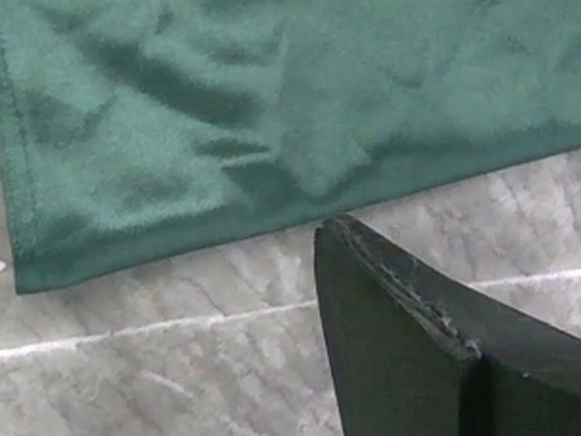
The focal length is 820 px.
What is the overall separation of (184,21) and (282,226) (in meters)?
0.063

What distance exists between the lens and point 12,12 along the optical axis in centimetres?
20.4

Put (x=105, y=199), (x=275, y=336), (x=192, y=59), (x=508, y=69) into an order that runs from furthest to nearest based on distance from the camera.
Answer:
(x=508, y=69)
(x=275, y=336)
(x=192, y=59)
(x=105, y=199)

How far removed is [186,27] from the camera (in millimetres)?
224

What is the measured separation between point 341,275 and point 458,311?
0.111ft

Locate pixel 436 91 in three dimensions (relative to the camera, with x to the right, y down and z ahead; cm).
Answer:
(4.3, -3.9, 25.9)

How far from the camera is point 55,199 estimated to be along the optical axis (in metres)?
0.196

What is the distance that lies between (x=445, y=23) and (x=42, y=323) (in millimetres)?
151

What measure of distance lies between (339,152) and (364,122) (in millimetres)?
13

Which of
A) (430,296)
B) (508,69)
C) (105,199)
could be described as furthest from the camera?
(508,69)

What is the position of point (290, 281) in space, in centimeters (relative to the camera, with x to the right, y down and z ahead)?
(-0.1, 1.8, 24.9)

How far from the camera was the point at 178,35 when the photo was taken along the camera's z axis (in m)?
0.223

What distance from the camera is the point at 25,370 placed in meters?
0.220

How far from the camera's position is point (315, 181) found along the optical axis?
237 millimetres

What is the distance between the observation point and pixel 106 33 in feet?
0.707

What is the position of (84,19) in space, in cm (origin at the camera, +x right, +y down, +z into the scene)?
(-5.6, -5.3, 21.3)

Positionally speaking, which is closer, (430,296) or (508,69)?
(430,296)

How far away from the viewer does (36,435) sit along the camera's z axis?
0.731 feet

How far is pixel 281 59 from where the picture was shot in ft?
0.774

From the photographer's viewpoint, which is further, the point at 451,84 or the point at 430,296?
the point at 451,84

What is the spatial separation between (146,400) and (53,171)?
0.245 feet

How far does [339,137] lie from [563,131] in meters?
0.079
